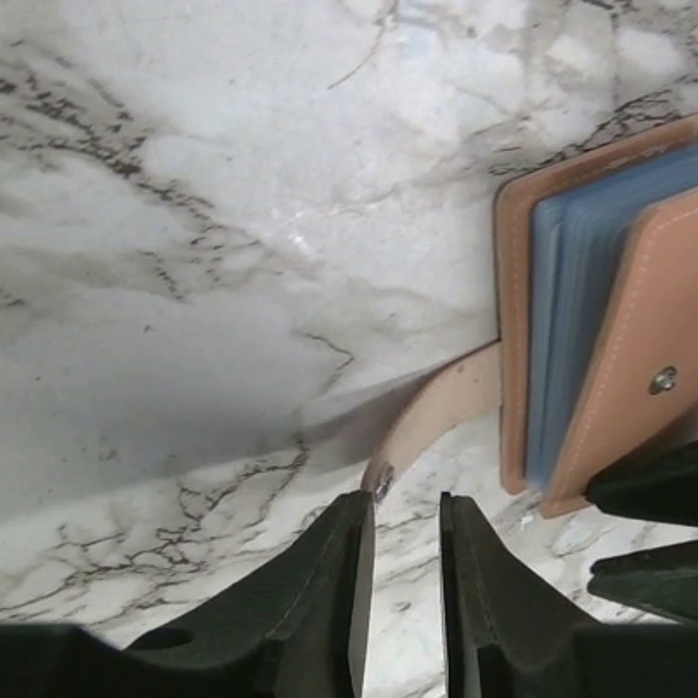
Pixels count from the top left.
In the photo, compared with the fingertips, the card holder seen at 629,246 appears higher.
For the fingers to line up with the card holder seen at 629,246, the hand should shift 44 mm right.
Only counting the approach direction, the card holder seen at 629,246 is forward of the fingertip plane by 28 mm.
